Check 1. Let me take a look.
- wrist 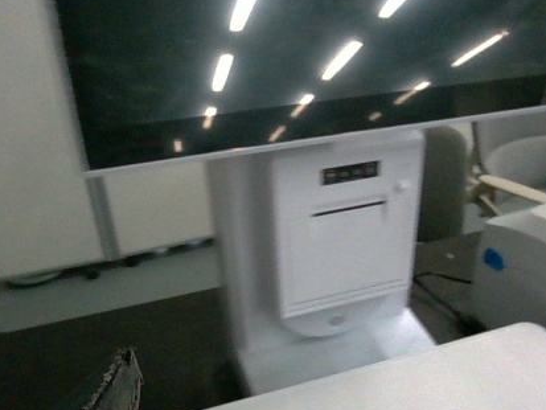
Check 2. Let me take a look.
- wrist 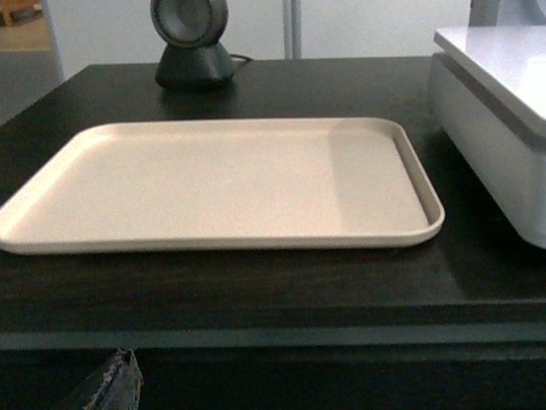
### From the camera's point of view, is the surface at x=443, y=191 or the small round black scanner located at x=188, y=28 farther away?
the small round black scanner located at x=188, y=28

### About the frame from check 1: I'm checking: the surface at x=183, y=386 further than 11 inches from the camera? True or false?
true

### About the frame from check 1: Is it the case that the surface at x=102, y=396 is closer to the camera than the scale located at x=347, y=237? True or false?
true

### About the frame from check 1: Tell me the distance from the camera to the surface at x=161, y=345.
I'd estimate 24.2 inches.

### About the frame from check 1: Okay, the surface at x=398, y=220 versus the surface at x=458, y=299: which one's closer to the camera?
The surface at x=398, y=220.

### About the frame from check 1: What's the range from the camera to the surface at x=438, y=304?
That's 25.1 inches.

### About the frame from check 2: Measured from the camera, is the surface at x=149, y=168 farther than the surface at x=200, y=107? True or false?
false

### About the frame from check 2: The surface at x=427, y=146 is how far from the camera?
I'd say 18.4 inches.

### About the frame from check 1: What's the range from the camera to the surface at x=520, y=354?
Roughly 17.8 inches.

